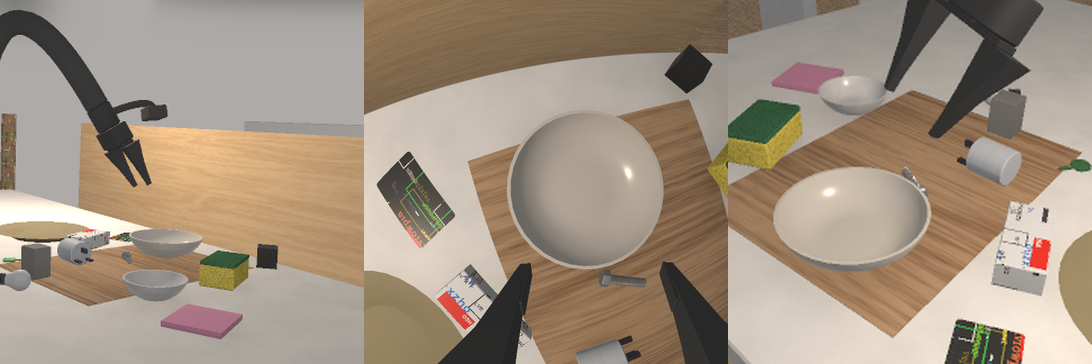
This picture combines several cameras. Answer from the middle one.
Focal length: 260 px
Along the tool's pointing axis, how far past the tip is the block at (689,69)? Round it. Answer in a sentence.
In the gripper's forward direction, the gap from the tips to the block at (689,69) measures 19 centimetres.
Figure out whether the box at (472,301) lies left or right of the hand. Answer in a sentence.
To bring the tool in line with the box at (472,301), nudge it left.
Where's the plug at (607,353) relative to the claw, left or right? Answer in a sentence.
To bring the tool in line with the plug at (607,353), nudge it right.
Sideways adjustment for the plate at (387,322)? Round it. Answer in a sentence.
The lateral offset of the plate at (387,322) from the gripper fingertips is 22 centimetres left.
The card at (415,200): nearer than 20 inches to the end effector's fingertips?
yep
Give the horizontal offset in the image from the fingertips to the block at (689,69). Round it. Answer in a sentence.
The lateral offset of the block at (689,69) from the gripper fingertips is 11 centimetres right.
